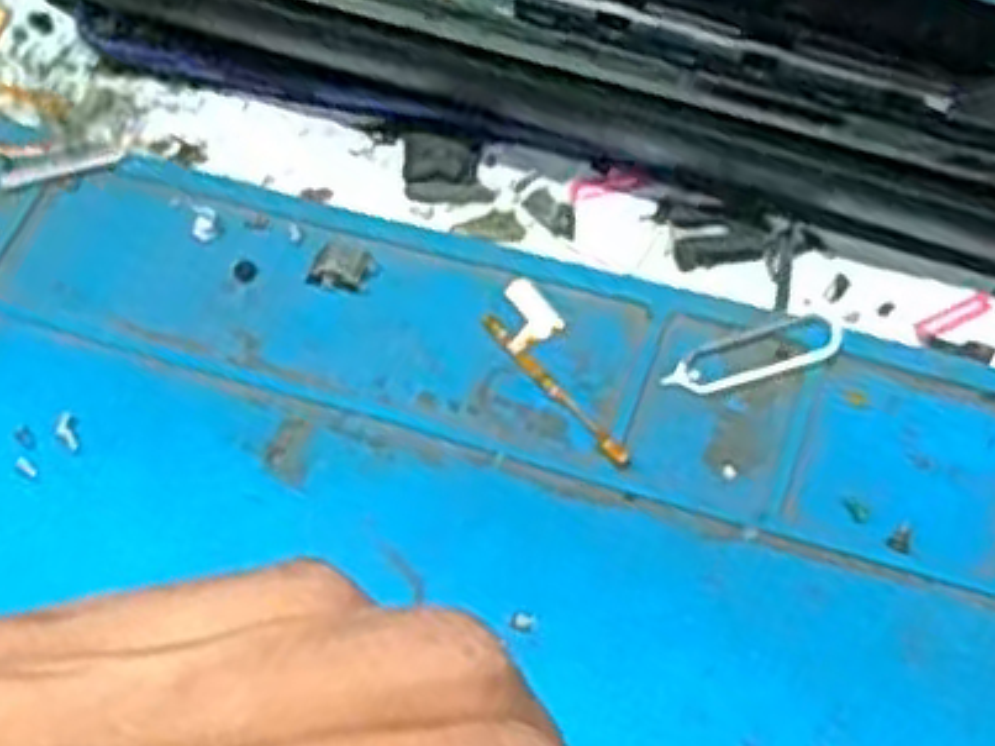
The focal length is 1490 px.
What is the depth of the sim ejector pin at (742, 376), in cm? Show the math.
Opposite edges: (662, 387), (842, 326)
Actual size: about 2.7 cm
Size in pixels = sqrt((842 - 662)^2 + (387 - 326)^2) = 190 px
Distance = focal length * actual size / size in pixels = 1490 * 2.7 / 190 = 21.2 cm
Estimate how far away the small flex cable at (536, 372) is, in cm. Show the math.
Opposite edges: (491, 313), (626, 469)
Actual size: about 3.0 cm
Size in pixels = sqrt((626 - 491)^2 + (469 - 313)^2) = 206 px
Distance = focal length * actual size / size in pixels = 1490 * 3.0 / 206 = 21.7 cm
